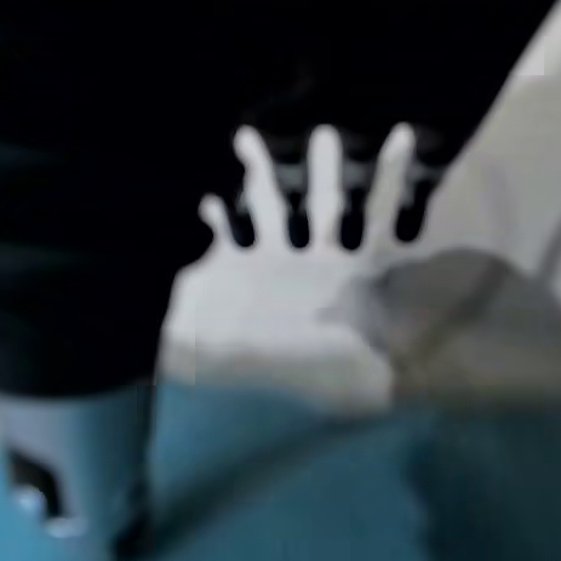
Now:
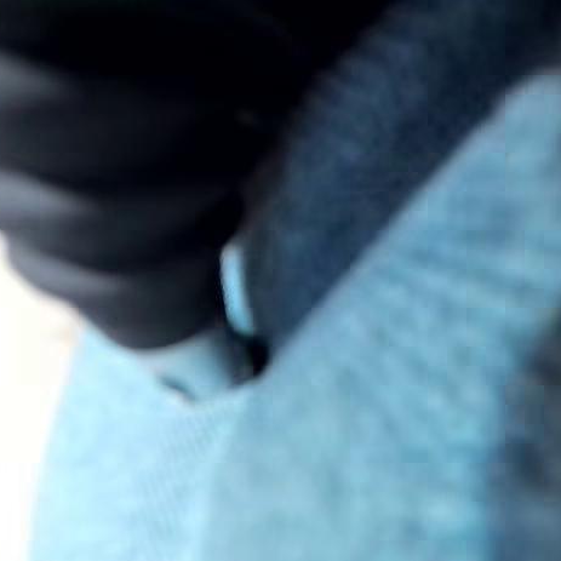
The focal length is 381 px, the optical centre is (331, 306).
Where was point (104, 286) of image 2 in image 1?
moved
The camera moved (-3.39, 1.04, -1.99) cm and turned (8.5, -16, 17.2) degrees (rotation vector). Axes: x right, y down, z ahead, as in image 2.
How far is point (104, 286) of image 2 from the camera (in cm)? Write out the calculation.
Match in image 1: it moved, so can't triangulate
Estimated depth ~ 7.7 cm
